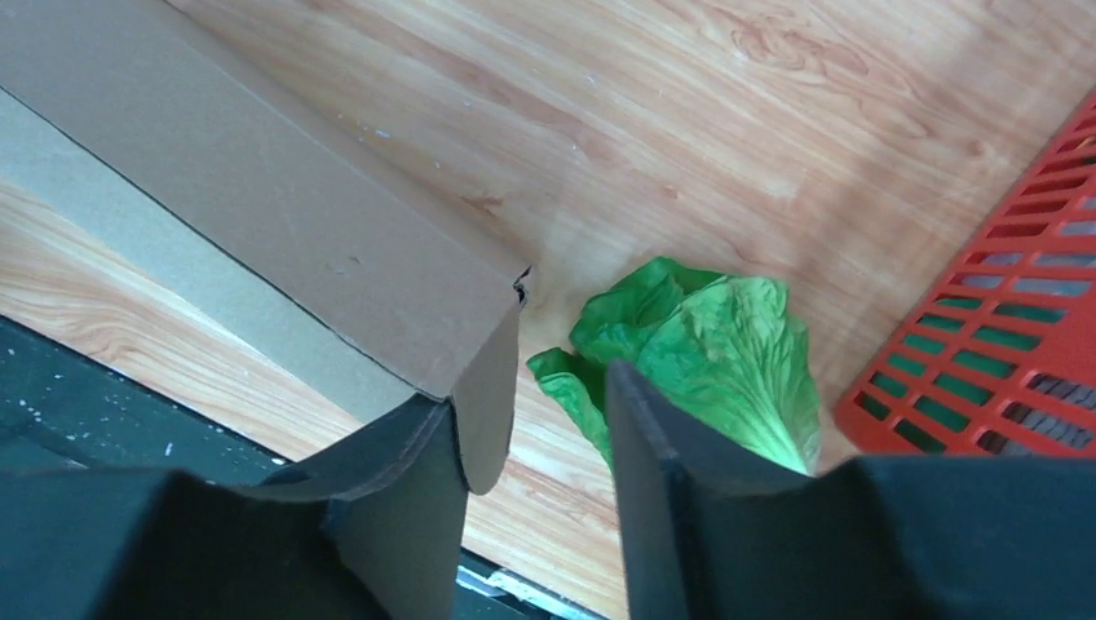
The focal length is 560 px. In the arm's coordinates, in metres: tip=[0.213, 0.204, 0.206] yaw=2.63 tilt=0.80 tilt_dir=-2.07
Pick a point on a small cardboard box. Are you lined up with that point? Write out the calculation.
Small cardboard box: at (363, 270)
Spot straight below the gripper: (540, 310)
Error right in the image ≈ -0.038 m
Error up in the image ≈ 0.028 m
Image right, in the arm's axes = (cos(yaw), sin(yaw)) = (cos(2.63), sin(2.63)) = (-0.872, 0.490)
Image up, in the arm's axes = (-sin(yaw), cos(yaw)) = (-0.490, -0.872)
Move = error right * image right + error up * image up = -0.038 * (-0.872, 0.490) + 0.028 * (-0.490, -0.872) = (0.019, -0.043) m
New position = tip + move = (0.213, 0.204) + (0.019, -0.043) = (0.232, 0.161) m
Distance to move = sqrt(0.019^2 + (-0.043)^2) = 0.047 m
Lined up (within 0.02 m)? 0.047 >= 0.02, so no
